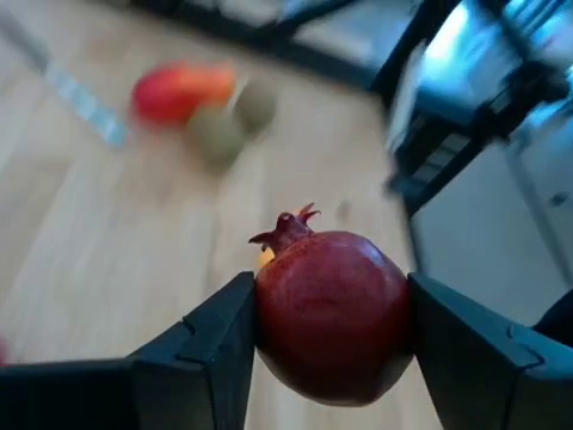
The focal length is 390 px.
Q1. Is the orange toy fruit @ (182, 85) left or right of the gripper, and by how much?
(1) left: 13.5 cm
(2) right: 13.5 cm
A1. (1) left: 13.5 cm

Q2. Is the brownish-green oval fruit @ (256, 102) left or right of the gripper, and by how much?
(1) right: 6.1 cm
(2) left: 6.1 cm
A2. (2) left: 6.1 cm

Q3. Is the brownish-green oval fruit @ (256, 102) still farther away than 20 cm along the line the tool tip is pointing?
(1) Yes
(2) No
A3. (1) Yes

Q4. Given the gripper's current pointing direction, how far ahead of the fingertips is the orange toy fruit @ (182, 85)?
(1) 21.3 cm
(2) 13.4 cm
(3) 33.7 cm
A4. (3) 33.7 cm

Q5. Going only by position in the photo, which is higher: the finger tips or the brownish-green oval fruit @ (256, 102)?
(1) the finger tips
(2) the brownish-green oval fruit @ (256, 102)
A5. (2) the brownish-green oval fruit @ (256, 102)

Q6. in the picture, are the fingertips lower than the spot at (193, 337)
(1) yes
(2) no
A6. (2) no

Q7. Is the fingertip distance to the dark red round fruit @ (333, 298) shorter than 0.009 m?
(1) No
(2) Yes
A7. (1) No

